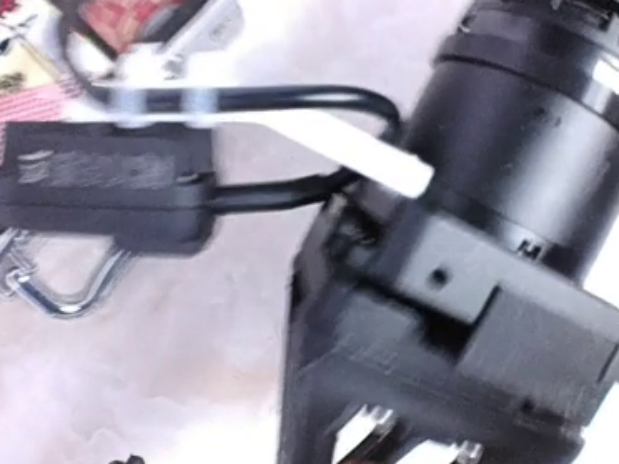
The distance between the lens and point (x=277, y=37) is 0.264 m.
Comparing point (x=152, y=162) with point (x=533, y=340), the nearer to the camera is point (x=533, y=340).
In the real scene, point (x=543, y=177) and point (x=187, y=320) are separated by 0.172 m, point to point.
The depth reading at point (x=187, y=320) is 0.242 m.
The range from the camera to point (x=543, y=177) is 0.108 m.
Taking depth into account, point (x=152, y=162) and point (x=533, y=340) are 0.077 m apart.
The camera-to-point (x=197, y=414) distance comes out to 0.235 m.
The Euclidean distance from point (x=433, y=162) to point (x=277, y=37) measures 0.172 m.
